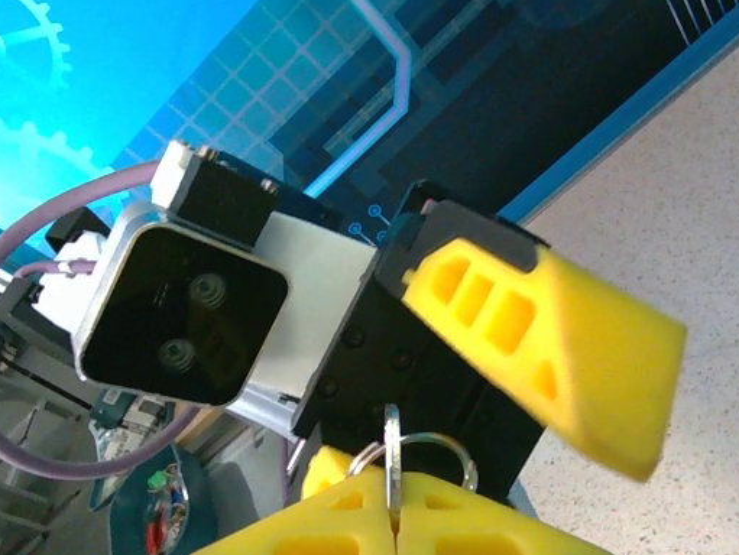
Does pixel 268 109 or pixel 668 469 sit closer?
pixel 668 469

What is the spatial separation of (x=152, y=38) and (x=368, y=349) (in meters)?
0.581

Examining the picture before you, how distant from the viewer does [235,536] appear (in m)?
0.070

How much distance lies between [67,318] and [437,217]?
12.96 inches

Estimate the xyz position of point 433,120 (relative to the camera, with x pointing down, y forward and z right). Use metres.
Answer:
(-0.199, 0.720, 0.081)

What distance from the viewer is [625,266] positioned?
23.25 inches

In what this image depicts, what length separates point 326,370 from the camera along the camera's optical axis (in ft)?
0.504

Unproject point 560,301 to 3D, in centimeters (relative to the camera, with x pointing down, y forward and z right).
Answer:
(0.4, 9.4, 3.2)

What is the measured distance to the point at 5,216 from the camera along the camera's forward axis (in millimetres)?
684

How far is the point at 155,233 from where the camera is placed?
0.131 metres

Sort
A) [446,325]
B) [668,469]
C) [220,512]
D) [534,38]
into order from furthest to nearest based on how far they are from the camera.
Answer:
[220,512] → [534,38] → [668,469] → [446,325]

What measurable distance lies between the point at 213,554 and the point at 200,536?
0.803 metres

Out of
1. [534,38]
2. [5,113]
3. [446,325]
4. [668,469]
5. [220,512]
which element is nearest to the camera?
[446,325]

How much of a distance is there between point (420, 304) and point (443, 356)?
35 mm

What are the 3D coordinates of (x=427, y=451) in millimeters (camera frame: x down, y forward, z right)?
(50, 161, 17)

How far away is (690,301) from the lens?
51.7 cm

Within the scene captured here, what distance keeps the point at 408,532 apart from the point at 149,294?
0.092m

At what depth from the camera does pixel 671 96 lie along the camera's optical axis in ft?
2.269

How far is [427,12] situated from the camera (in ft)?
2.136

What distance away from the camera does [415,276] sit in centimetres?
13.3

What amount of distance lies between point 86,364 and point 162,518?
0.863m

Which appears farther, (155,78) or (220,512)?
(220,512)
